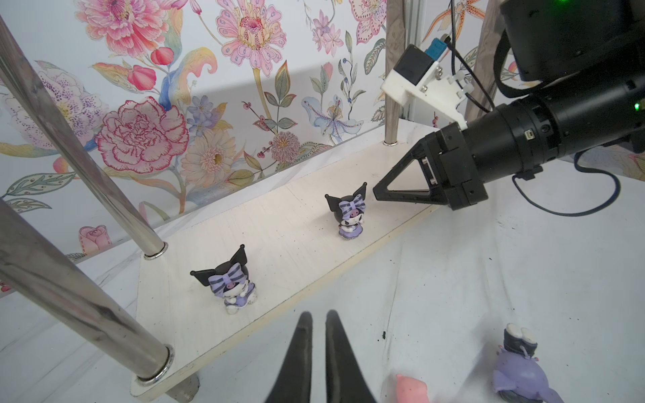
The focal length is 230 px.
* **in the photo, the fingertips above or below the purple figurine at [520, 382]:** above
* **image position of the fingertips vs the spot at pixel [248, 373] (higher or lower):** higher
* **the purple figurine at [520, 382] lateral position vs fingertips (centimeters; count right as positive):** 17.6
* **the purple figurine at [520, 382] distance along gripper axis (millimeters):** 44
